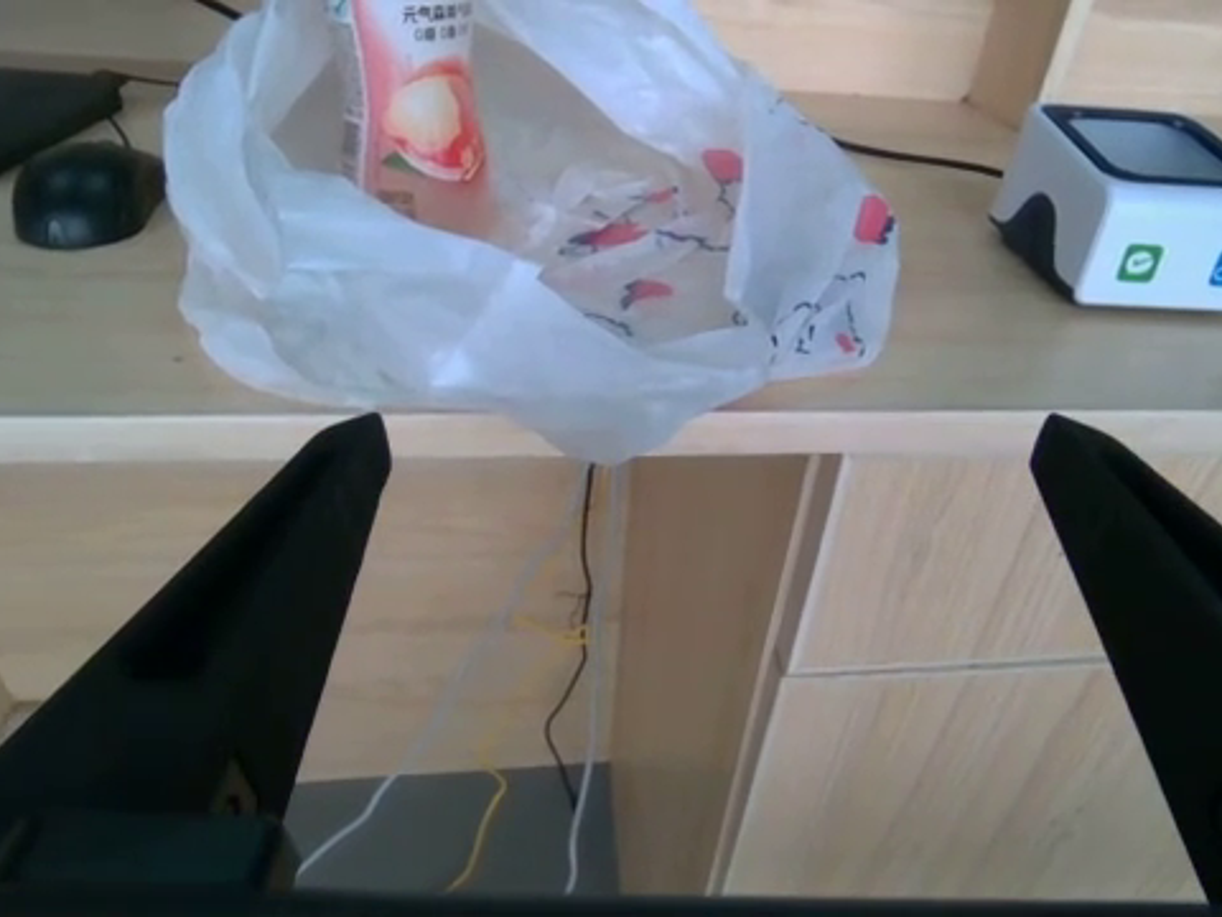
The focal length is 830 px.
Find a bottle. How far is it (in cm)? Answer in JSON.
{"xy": [416, 143], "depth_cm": 35.2}
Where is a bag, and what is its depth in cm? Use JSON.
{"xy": [683, 278], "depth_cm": 37.9}
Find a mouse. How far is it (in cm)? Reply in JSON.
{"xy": [87, 189], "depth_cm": 38.4}
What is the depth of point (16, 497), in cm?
86.5
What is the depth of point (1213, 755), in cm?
8.8
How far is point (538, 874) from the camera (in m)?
1.120
